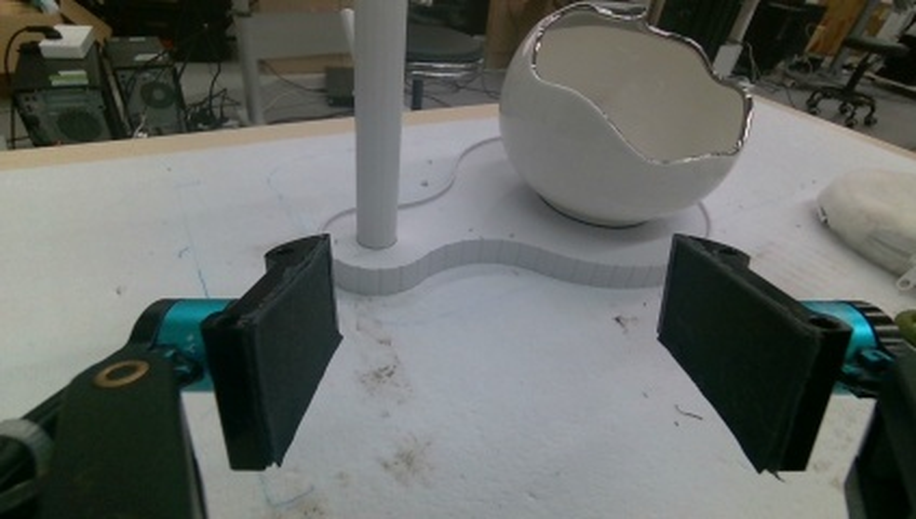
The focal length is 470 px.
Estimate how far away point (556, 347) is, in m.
0.213
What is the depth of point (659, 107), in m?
0.301
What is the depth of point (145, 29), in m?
2.177
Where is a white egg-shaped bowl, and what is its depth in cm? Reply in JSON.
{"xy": [627, 120], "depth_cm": 31.7}
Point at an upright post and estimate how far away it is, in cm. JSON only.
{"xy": [379, 120], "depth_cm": 19.7}
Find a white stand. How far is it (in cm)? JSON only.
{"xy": [519, 260], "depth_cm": 25.6}
